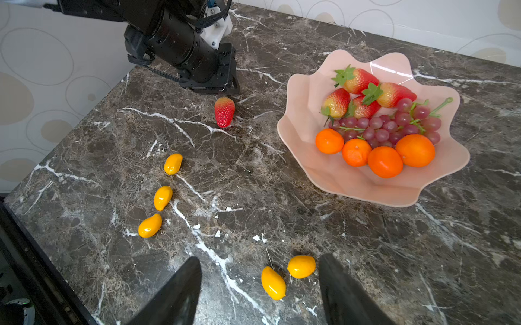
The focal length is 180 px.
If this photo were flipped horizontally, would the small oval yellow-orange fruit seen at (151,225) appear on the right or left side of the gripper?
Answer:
right
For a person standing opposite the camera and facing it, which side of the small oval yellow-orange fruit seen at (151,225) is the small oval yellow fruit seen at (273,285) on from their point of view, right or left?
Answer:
left
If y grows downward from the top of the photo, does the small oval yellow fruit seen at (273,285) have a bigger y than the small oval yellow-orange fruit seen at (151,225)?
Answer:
yes
